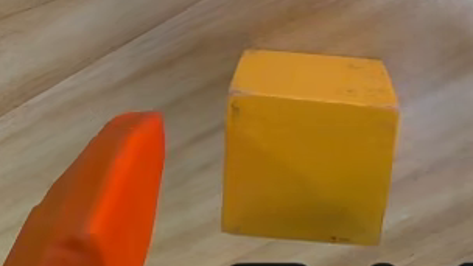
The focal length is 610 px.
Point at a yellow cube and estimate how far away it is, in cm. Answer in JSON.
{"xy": [311, 119], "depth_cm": 12.8}
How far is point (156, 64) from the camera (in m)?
0.18
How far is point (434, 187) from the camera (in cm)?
19.3
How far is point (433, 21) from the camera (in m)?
0.17
